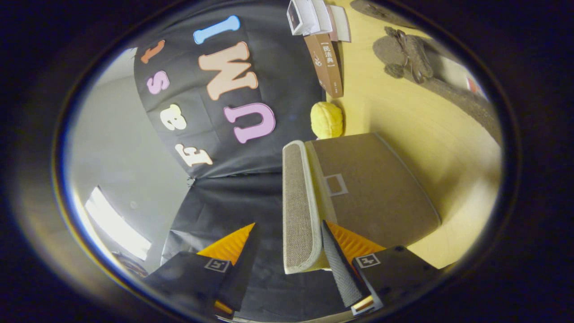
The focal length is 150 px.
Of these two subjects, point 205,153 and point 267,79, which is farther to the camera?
point 205,153

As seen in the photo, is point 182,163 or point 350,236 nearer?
point 350,236

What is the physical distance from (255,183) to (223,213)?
1.156 feet

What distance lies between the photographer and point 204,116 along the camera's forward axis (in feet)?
2.687

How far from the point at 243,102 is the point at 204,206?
0.923m

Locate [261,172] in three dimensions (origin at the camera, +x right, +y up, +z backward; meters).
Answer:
(-0.228, -0.043, -1.150)

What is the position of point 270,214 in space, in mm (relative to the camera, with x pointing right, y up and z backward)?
(-123, -328, -842)

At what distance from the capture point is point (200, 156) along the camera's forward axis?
1120 millimetres

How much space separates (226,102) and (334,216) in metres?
0.909

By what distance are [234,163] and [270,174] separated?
1.144 ft

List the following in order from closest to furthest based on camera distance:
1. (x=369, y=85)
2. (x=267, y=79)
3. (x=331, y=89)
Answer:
(x=369, y=85) → (x=331, y=89) → (x=267, y=79)

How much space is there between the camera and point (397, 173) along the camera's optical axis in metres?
0.197

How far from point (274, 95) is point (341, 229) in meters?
0.841

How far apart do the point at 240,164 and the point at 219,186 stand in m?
0.274

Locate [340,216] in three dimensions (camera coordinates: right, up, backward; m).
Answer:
(0.061, -0.069, -0.163)

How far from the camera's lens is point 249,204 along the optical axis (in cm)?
93.3

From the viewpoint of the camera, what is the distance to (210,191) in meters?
1.109

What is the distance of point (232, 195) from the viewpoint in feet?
3.362

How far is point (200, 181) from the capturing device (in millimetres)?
1239

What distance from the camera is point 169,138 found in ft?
3.090

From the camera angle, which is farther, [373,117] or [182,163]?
[182,163]

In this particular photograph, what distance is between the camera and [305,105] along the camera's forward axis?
31.64 inches

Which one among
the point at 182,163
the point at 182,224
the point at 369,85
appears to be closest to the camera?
the point at 369,85
